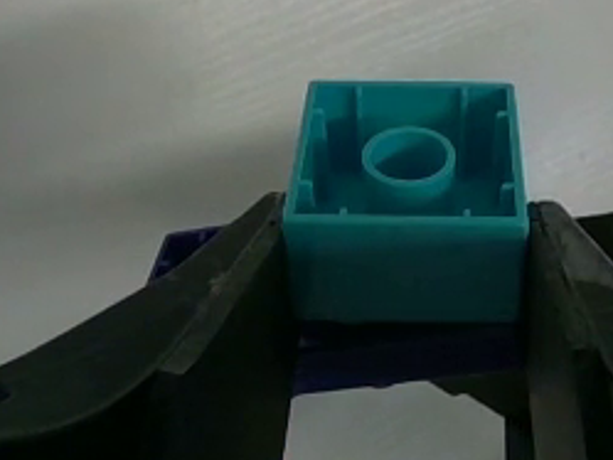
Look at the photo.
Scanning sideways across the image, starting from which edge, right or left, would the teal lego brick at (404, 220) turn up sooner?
right
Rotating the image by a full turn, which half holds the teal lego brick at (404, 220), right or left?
right
